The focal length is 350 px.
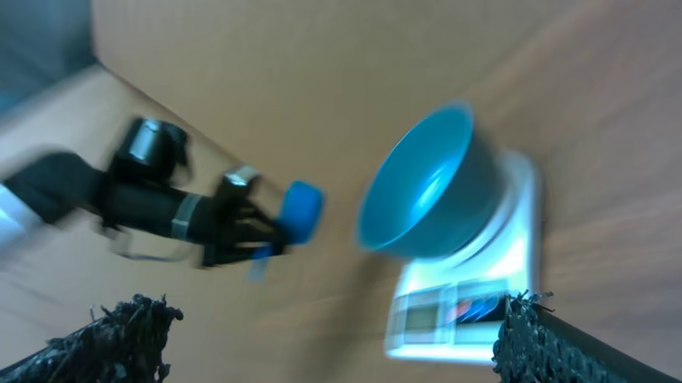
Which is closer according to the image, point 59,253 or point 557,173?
point 557,173

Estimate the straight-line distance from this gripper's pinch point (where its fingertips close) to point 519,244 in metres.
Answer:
0.24

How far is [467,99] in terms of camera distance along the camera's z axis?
1.869ft

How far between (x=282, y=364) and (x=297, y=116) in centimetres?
53.3

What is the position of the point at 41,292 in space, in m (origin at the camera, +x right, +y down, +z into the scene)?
(-0.614, 0.212, 0.707)

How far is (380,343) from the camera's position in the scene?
1.278 feet

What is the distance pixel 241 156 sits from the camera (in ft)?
3.40

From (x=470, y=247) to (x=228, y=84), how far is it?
71.8 centimetres

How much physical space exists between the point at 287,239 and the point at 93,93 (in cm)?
83.6

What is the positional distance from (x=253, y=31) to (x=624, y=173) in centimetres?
66.5

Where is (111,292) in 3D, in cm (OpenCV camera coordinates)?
(-50.7, 22.9, 76.5)

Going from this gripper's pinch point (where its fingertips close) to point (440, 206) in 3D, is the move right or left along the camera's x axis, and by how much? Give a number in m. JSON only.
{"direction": "right", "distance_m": 0.083}

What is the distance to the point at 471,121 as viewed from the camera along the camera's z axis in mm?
301

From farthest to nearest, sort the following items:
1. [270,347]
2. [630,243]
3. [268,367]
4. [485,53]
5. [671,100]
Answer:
1. [270,347]
2. [268,367]
3. [485,53]
4. [671,100]
5. [630,243]

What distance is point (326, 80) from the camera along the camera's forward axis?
723mm

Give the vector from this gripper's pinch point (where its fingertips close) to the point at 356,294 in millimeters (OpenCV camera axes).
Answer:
(27, 118, 409)

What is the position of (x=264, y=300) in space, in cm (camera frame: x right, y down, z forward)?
(-18.9, 28.7, 89.2)

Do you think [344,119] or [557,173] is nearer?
[557,173]

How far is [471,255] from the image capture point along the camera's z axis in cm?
31.1

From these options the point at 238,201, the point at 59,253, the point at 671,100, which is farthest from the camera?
the point at 59,253

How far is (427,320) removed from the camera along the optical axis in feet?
1.05

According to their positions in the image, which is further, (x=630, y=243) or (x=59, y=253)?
(x=59, y=253)

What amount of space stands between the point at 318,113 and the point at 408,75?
239 millimetres

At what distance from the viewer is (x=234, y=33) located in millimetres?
717

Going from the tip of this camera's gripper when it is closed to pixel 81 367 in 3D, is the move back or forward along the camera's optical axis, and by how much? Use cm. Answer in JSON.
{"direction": "back", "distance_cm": 3.1}

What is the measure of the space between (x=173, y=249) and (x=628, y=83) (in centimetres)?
90.1

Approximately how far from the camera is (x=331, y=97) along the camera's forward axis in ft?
2.46
